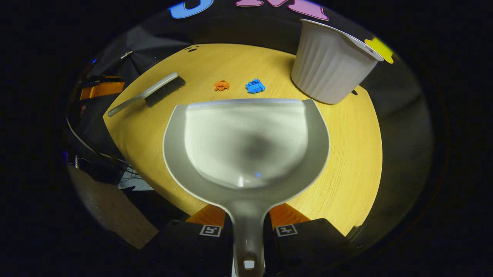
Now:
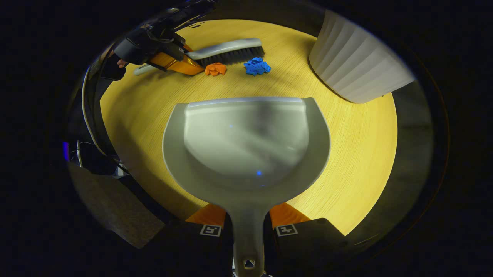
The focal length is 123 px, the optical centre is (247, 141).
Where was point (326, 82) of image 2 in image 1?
[306, 92]
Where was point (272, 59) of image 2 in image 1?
[265, 79]
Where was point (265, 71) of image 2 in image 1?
[262, 90]
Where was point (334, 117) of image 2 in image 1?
hidden
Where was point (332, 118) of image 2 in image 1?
hidden
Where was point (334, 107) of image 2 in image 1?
hidden
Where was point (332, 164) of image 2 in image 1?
hidden
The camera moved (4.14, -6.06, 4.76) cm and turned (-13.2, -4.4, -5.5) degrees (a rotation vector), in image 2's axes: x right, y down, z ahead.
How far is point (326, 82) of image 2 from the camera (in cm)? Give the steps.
Match in image 1: (306, 92)
Lens distortion: too large to triangulate
Depth by eye ≈ 18.1 cm
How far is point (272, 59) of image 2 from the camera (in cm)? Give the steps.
Match in image 1: (265, 79)
Lens distortion: too large to triangulate
Depth by eye ≈ 20.8 cm
